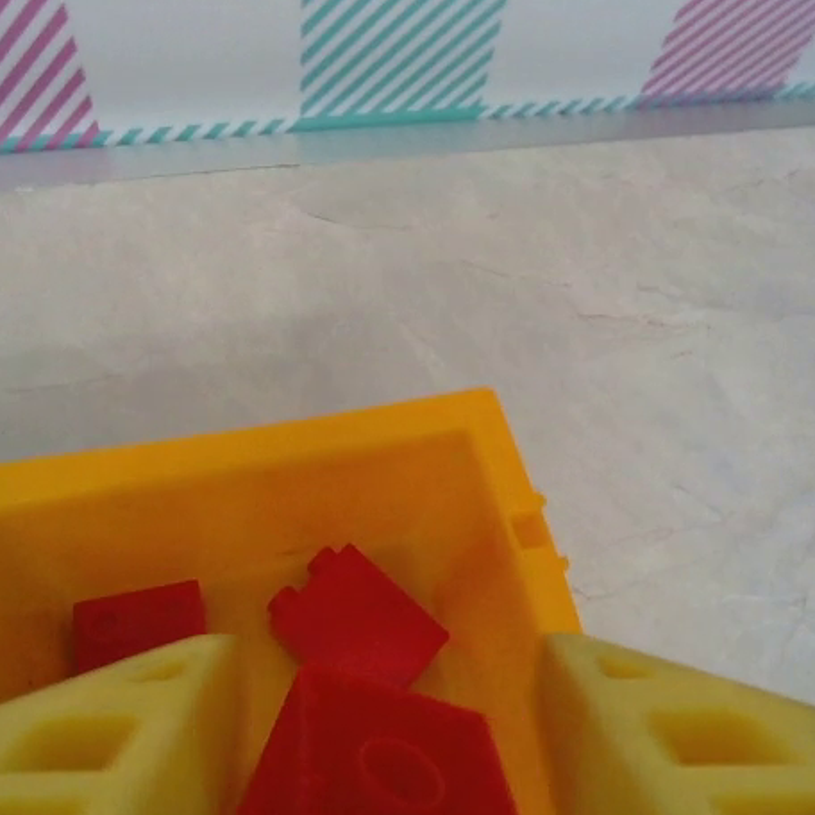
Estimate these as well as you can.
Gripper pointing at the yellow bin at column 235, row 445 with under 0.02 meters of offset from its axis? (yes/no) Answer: No.
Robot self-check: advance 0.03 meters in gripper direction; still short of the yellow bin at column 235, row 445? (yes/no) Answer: Yes.
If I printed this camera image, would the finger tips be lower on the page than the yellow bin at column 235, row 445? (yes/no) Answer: Yes.
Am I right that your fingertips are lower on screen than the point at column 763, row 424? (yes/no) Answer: Yes.
